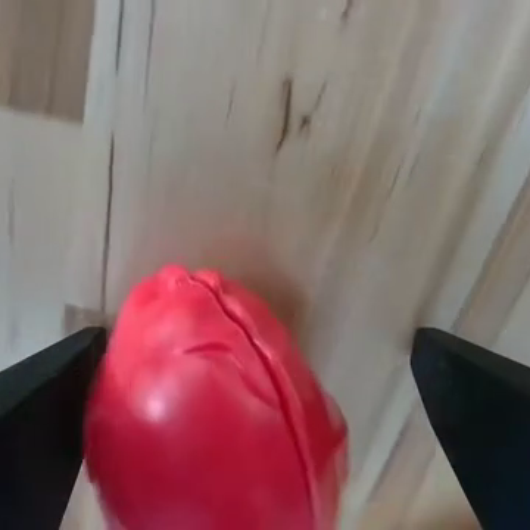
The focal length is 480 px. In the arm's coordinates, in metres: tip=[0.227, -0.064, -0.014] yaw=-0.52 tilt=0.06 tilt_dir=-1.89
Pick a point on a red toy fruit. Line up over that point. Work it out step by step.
Red toy fruit: pixel (212, 401)
Where the gripper would land: (271, 353)
Offset right in the picture: about -0.013 m
Offset up in the picture: about 0.011 m, ignoring height (the point only appears below the landing spot because of the viewpoint)
Picture right, in the arm's axes = (cos(yaw), sin(yaw)) = (cos(-0.52), sin(-0.52)) = (0.868, -0.497)
Picture up, in the arm's axes = (-sin(yaw), cos(yaw)) = (0.497, 0.868)
Move = offset right * picture right + offset up * picture up = -0.013 * (0.868, -0.497) + 0.011 * (0.497, 0.868) = (-0.006, 0.016) m
Target = tip + move = (0.227, -0.064) + (-0.006, 0.016) = (0.221, -0.048) m
Distance to move = sqrt((-0.006)^2 + 0.016^2) = 0.017 m
Lined up before moving (within 0.02 m)? 0.017 < 0.02, so yes
